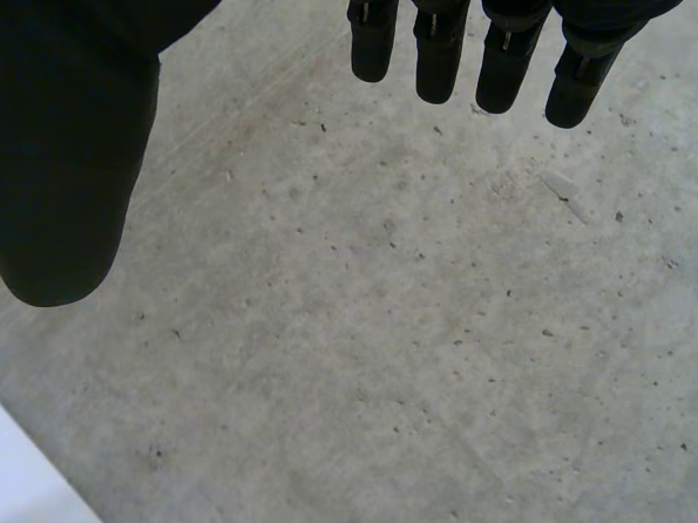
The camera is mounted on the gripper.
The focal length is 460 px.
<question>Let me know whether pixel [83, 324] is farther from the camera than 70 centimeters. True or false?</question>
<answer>False</answer>
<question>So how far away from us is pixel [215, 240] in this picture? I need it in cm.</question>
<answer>About 48.1 centimeters</answer>
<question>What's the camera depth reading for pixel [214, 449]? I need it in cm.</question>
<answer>About 45.3 centimeters</answer>
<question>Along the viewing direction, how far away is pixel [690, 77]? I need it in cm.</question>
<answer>About 52.8 centimeters</answer>
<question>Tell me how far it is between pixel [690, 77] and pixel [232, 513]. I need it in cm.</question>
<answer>About 68.7 centimeters</answer>
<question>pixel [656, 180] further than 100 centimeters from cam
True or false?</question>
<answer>False</answer>
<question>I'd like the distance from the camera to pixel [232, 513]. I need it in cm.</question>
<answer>About 44.6 centimeters</answer>
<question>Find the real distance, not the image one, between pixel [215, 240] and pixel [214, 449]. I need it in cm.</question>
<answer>About 20.9 centimeters</answer>
